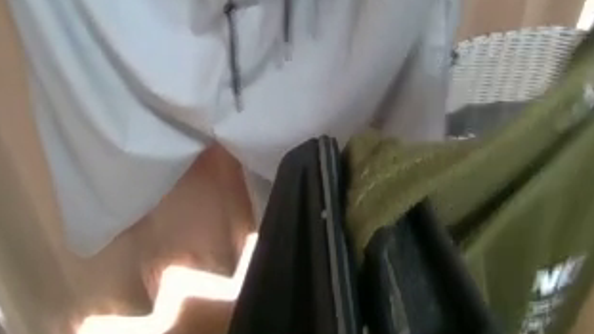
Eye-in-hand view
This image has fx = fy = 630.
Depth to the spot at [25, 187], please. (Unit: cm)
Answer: 89.2 cm.
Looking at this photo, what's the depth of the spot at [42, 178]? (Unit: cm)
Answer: 88.9 cm.
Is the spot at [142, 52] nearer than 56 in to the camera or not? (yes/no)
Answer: Yes.
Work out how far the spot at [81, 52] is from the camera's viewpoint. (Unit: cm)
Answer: 66.6 cm.
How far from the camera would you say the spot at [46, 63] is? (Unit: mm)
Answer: 668 mm.
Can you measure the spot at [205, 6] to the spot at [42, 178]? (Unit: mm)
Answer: 418 mm.
